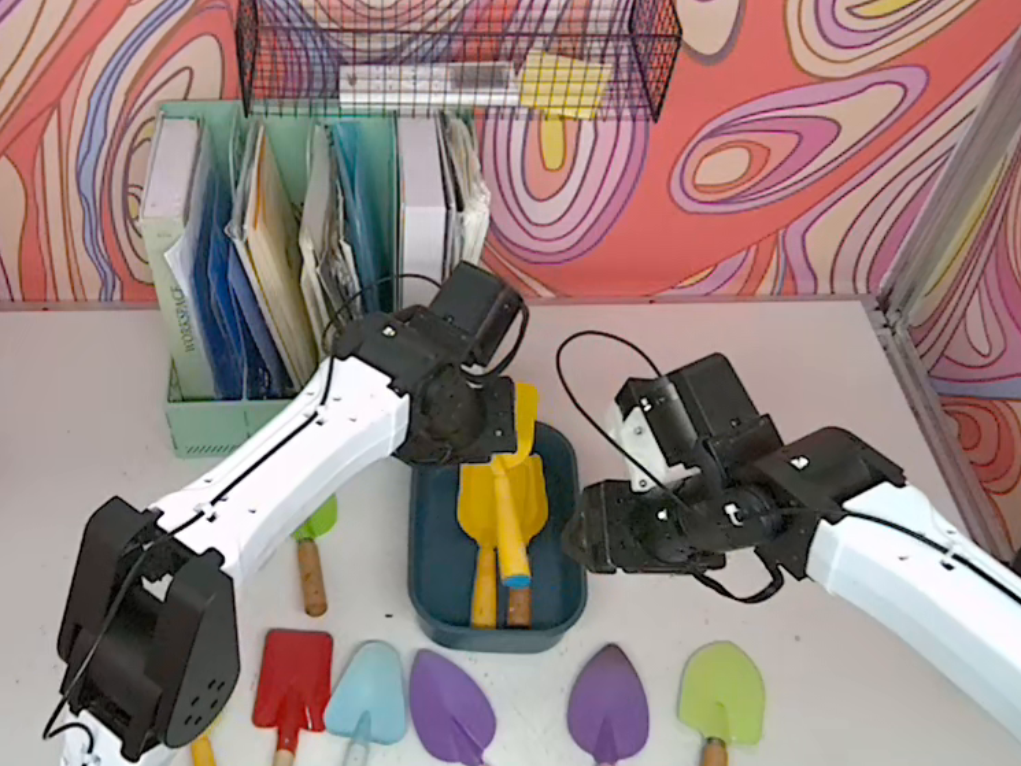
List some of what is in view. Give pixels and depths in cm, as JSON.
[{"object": "red shovel wooden handle", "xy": [292, 674], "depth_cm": 92.0}]
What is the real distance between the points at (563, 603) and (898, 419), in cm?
47.5
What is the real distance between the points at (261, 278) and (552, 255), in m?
0.41
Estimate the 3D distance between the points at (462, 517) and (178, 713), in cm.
50.6
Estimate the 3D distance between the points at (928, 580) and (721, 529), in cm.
12.6
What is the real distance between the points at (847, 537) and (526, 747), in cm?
43.4
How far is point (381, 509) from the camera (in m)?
1.05
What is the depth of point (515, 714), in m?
0.91
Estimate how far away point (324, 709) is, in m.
0.90
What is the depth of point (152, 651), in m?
0.54
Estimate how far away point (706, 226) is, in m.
1.19
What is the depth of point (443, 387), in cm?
67.3
